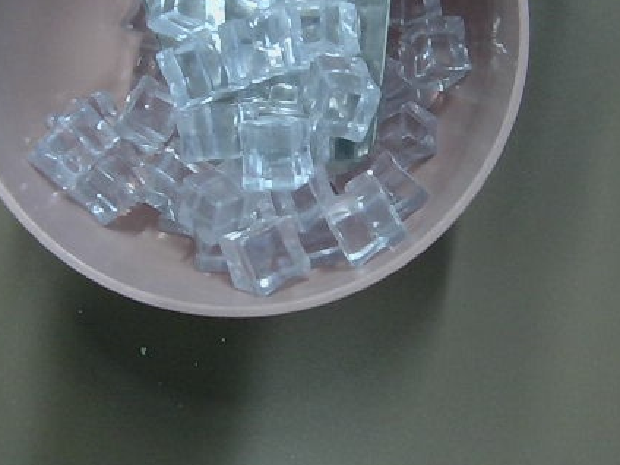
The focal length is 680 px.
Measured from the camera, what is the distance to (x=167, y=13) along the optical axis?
9.54 inches

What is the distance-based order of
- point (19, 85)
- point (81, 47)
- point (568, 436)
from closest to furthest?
point (19, 85) → point (81, 47) → point (568, 436)

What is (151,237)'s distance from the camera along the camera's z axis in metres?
0.281

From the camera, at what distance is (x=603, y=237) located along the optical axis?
1.052ft

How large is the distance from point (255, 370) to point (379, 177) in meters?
0.114

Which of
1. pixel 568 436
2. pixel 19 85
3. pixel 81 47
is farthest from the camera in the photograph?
pixel 568 436

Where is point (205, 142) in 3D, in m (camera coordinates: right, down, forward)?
(-0.038, -0.033, 0.244)

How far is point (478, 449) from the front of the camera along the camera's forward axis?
317mm

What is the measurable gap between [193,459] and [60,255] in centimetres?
13.7

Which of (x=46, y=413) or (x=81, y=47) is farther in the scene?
(x=46, y=413)

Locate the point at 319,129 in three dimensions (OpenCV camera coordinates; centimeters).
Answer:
(0.3, -3.7, 23.9)

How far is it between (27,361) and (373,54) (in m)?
0.214

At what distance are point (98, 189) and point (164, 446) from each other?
0.129 meters

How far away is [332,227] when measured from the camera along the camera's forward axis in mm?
252

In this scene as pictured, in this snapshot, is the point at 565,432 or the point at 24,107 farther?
the point at 565,432

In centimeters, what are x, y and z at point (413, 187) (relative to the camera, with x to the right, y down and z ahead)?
(4.0, -1.8, 26.4)

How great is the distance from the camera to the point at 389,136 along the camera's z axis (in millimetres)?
284

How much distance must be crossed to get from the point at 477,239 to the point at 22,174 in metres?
0.200

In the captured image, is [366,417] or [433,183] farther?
[366,417]

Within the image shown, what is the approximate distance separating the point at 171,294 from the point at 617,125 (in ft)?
0.745

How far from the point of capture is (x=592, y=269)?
0.320 meters

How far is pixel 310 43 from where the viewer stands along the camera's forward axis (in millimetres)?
238

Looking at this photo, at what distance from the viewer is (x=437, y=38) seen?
27.6cm
